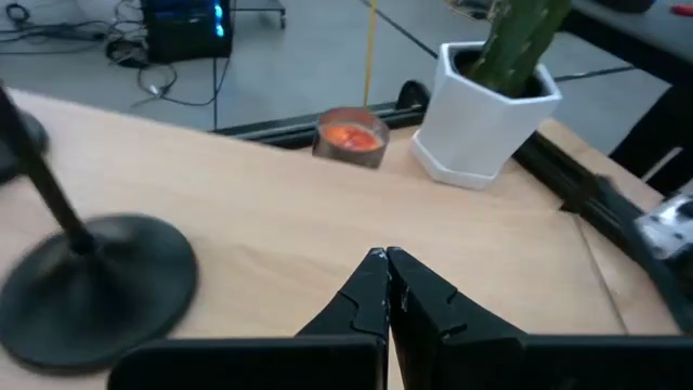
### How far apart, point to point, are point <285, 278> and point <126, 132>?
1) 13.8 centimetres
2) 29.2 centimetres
1)

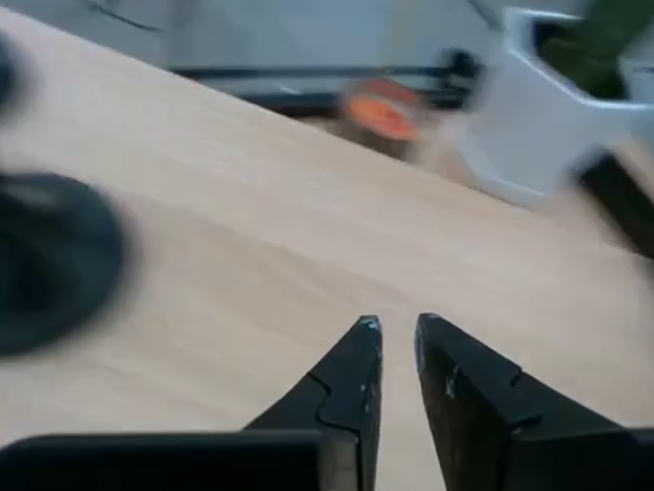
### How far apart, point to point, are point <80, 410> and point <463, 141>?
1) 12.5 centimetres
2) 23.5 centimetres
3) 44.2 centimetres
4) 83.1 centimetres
3)

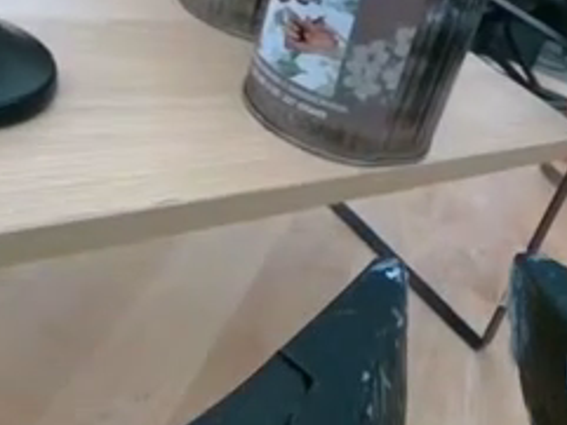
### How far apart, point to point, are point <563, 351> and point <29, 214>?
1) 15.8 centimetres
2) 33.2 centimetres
1)

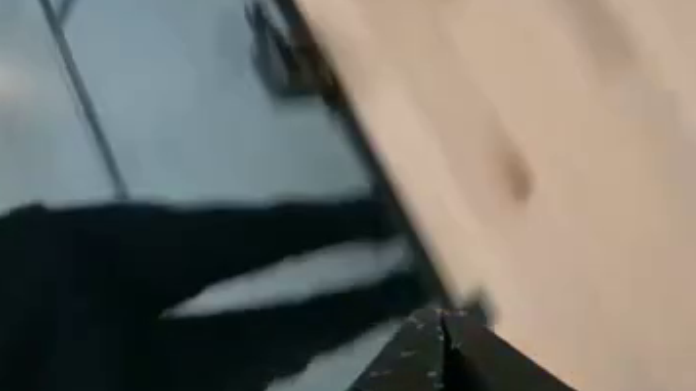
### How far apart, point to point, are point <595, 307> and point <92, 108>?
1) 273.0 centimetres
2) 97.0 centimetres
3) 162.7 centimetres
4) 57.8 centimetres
1)

